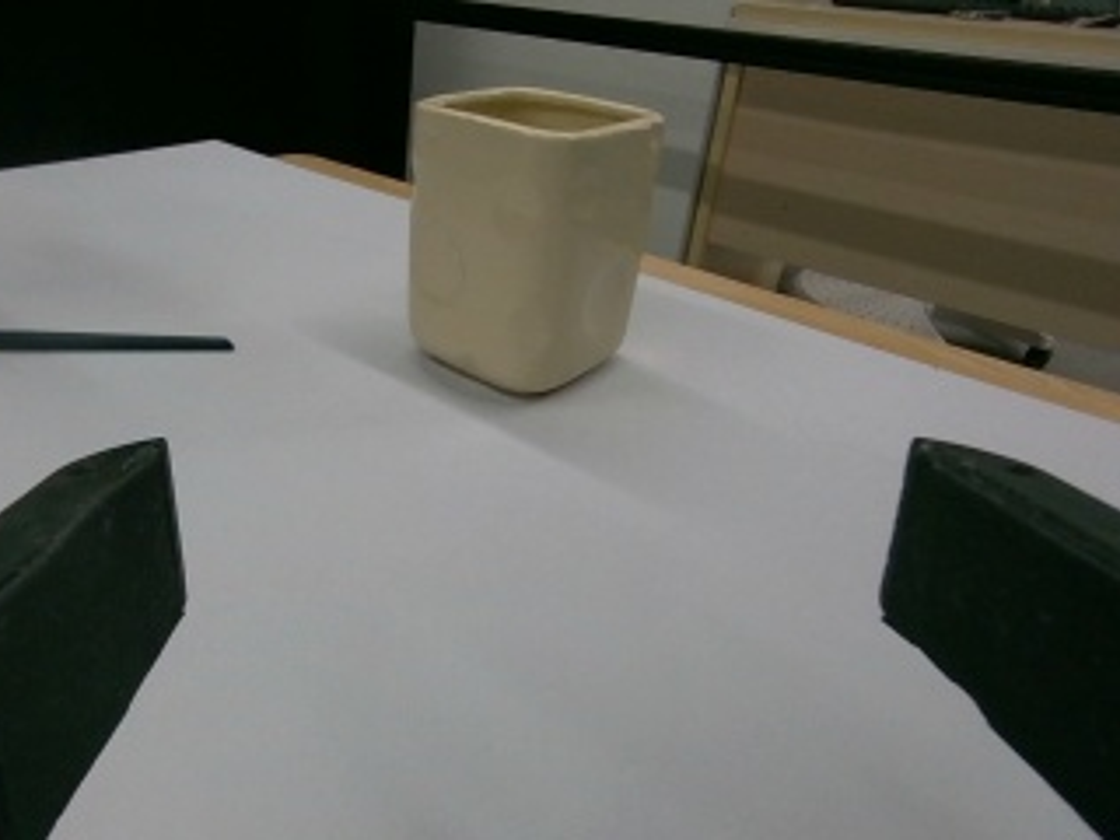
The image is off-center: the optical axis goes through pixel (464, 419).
Give three numbers, x, y, z, in cm: the position of the cup relative to the camera, with axes x right, y up, z backward. Answer: (2.4, 6.5, -27.5)
in camera coordinates (x right, y up, z backward), what is the position of the paintbrush? use cm. Answer: (-18.4, 3.5, -33.0)
